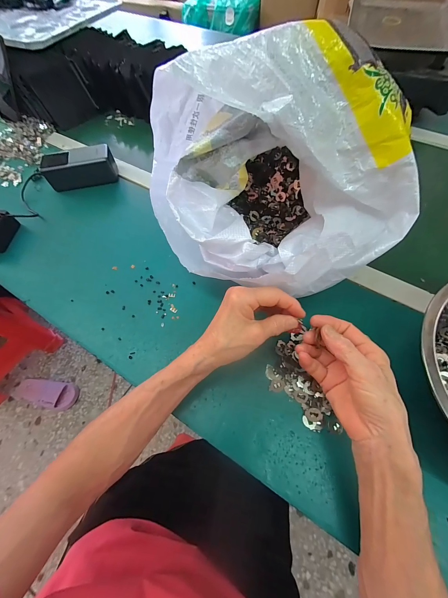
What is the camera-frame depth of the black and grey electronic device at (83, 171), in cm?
48.1
